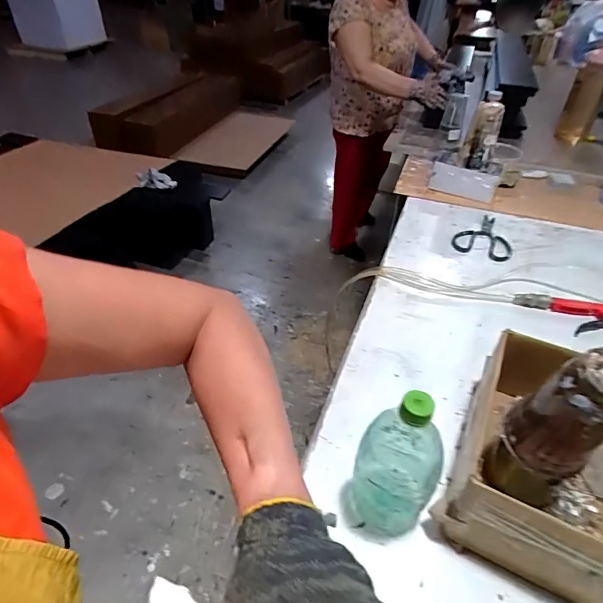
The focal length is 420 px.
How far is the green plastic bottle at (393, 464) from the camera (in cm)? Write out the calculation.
Edge pixels: (422, 391), (375, 536)
Actual size across the view ~ 16.6 cm
Size in pixels = sqrt((422 - 375)**2 + (536 - 391)**2) = 152 px
Depth = focal length * actual size / size in pixels = 420 * 16.6 / 152 = 45.9 cm
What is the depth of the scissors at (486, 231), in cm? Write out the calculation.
Edge pixels: (451, 244), (495, 218)
Actual size across the view ~ 11.8 cm
Size in pixels = sqrt((495 - 451)**2 + (244 - 218)**2) = 51 px
Depth = focal length * actual size / size in pixels = 420 * 11.8 / 51 = 97.2 cm
